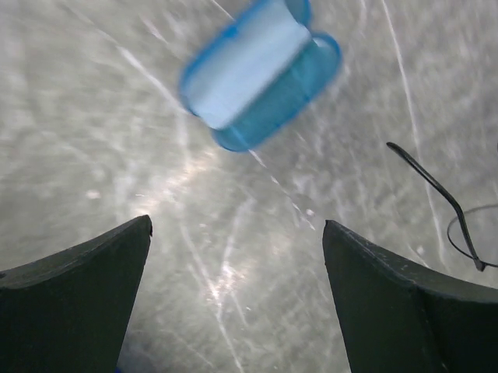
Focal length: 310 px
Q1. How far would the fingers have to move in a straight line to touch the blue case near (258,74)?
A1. 22.4 cm

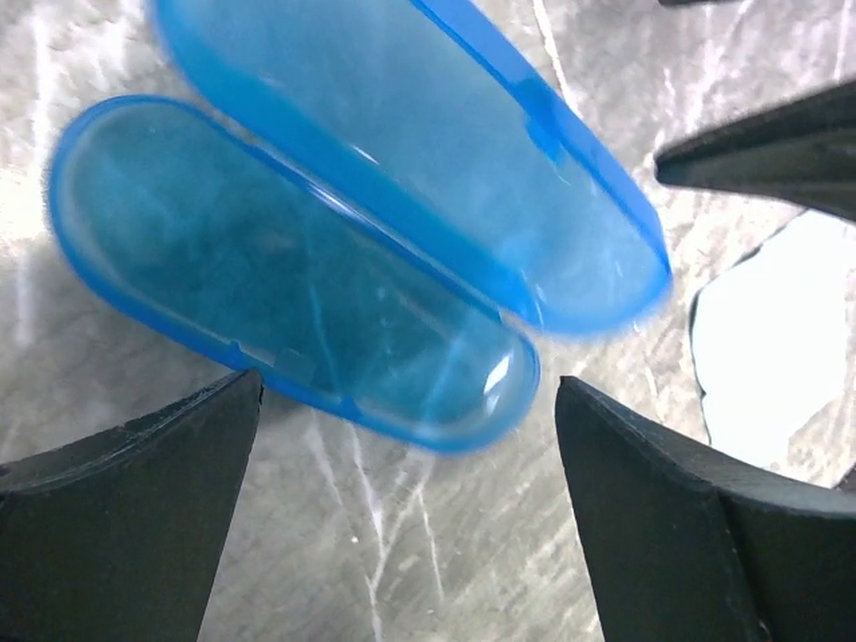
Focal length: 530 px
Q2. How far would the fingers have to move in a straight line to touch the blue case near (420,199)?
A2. 6.8 cm

